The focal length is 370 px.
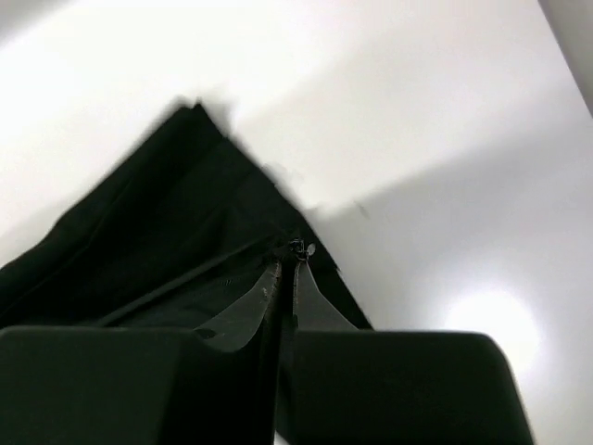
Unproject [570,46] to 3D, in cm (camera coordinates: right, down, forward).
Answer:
(25.5, -16.6, 34.6)

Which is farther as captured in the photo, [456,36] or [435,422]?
[456,36]

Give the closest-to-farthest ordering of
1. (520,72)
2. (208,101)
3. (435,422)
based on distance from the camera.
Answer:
1. (435,422)
2. (520,72)
3. (208,101)

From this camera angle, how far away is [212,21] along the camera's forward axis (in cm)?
40.5

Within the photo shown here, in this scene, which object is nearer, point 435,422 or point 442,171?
point 435,422

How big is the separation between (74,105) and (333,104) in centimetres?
31.4

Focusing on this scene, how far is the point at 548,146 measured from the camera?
0.352 metres

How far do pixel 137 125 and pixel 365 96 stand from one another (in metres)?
0.264

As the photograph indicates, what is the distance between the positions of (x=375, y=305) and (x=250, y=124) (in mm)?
238

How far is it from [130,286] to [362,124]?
325 millimetres

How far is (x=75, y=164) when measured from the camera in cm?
43.9

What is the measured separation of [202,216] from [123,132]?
140mm

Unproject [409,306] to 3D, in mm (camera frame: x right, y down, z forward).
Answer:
(109, 91, 380)

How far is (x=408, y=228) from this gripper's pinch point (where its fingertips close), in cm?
25.5

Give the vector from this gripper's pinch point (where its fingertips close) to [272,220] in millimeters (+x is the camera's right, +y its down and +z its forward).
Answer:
(-29, -19, 249)

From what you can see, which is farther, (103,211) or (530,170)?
(103,211)

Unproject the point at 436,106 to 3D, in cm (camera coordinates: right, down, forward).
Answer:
(13.4, -11.6, 36.8)

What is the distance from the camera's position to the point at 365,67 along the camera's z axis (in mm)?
379

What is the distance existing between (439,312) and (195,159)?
1.040ft

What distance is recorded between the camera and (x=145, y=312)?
1.398 ft

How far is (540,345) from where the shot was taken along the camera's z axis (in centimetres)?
35.9

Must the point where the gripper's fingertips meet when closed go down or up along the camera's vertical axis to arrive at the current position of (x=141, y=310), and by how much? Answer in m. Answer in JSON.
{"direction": "down", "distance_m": 0.087}

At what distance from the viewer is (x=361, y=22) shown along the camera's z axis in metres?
0.378

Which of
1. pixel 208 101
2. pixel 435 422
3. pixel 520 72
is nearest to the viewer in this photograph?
pixel 435 422

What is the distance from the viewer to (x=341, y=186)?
387mm

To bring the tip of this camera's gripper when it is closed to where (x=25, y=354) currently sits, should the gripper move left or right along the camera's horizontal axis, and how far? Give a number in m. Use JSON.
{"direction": "left", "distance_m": 0.019}

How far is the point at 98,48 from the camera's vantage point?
0.430m
